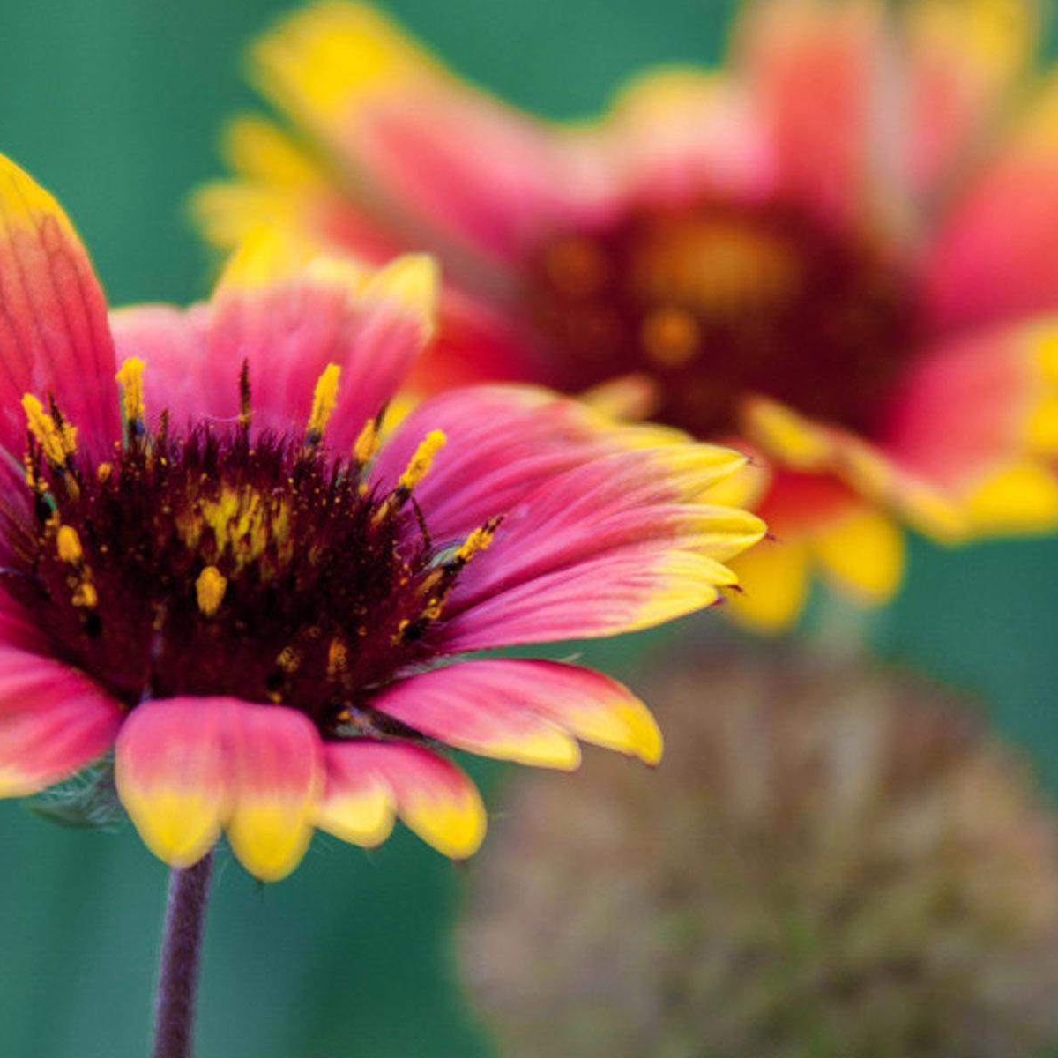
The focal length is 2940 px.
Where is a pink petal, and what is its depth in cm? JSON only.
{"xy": [281, 349], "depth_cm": 18.8}
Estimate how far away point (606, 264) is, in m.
0.274
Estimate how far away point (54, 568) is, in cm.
17.1
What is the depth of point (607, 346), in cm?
26.2
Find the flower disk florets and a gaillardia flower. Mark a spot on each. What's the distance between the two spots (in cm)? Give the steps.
Flower disk florets: at (229, 568), depth ≈ 17.4 cm
Gaillardia flower: at (205, 540), depth ≈ 17.6 cm
Gap across the image ≈ 0.2 cm
Depth gap = 17.6 − 17.4 = 0.2 cm
Total distance = √(gap across the image² + depth gap²) = √(0.2² + 0.2²) = 0.3 cm
